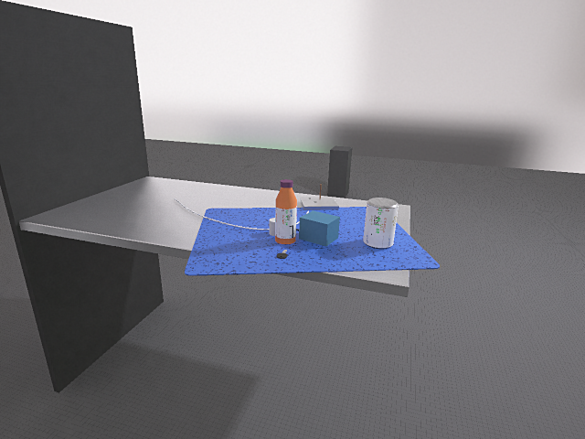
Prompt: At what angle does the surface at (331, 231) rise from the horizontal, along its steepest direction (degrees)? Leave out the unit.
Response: 90

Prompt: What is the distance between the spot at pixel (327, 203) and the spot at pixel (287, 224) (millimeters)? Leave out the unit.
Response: 323

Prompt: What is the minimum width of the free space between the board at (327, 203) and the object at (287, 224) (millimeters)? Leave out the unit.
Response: 212

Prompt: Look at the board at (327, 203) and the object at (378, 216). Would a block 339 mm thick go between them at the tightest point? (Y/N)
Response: N

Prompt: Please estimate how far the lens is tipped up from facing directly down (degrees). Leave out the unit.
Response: 69

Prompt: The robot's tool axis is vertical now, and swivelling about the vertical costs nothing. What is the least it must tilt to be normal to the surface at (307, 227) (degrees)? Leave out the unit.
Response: 90

